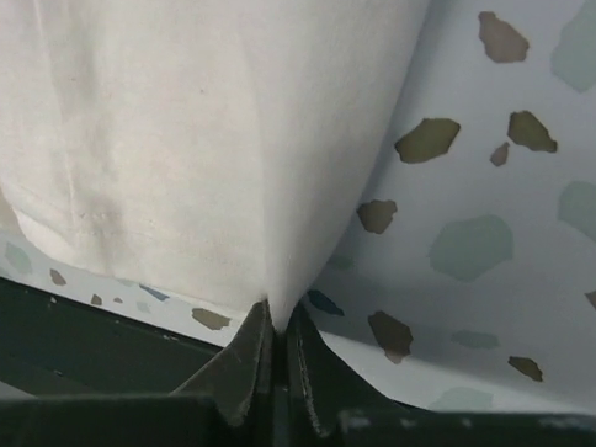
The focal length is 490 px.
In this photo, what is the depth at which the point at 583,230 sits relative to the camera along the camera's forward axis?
9.7 centimetres

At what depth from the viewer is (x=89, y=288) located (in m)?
0.199

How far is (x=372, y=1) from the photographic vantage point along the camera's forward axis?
8.6 cm

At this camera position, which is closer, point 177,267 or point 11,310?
point 177,267

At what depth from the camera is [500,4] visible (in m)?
0.081

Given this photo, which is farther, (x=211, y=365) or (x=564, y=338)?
(x=564, y=338)

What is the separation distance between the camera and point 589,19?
7.7 centimetres

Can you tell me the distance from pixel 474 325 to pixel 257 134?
0.072m

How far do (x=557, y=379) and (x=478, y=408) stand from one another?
0.107 metres

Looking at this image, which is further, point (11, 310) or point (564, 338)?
point (11, 310)

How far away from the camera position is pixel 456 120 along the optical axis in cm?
9.5

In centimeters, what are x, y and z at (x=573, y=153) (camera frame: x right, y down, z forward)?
(5.0, -1.3, 8.9)

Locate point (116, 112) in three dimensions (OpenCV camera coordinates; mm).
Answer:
(-46, -28, 123)

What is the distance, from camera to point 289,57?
0.312 ft

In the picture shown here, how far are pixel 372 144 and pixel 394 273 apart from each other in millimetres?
37

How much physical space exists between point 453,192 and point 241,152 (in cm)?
4.9

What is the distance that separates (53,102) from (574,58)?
119 mm

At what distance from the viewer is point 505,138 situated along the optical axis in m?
0.093

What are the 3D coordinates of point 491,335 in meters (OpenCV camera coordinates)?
(0.049, 0.028, 0.122)

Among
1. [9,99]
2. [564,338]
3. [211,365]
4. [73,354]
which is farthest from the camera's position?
[73,354]

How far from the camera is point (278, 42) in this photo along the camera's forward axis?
0.310 feet

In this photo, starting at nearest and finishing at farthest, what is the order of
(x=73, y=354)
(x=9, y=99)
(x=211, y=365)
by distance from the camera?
(x=211, y=365), (x=9, y=99), (x=73, y=354)

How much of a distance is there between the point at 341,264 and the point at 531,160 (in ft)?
0.178
